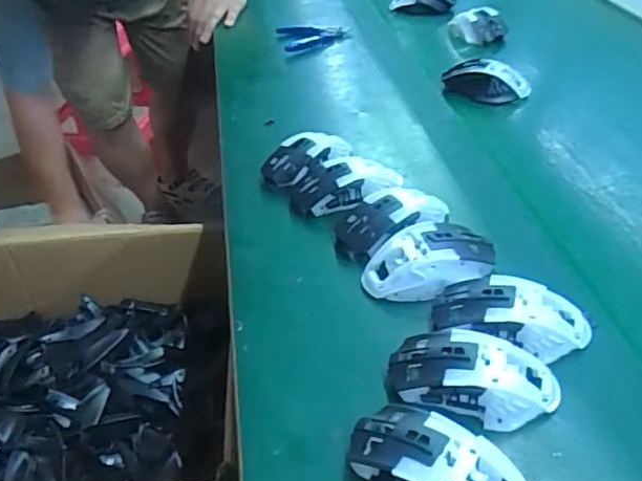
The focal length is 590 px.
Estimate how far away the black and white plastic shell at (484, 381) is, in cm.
42.2
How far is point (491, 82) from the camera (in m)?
0.757
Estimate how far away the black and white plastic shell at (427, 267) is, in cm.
51.6
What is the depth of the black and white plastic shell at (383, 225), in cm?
56.5
